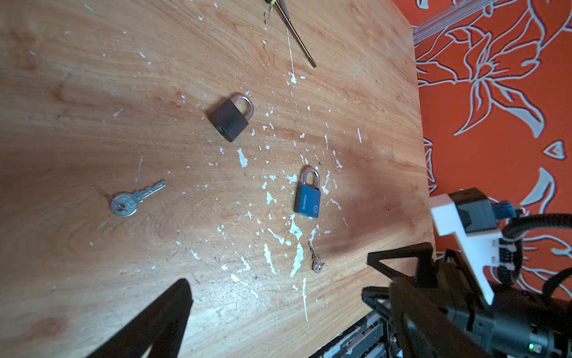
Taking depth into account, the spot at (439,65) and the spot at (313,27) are 60 cm apart.
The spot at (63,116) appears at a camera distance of 14 cm.
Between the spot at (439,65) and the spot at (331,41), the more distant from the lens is the spot at (439,65).
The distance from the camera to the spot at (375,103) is 45 cm.
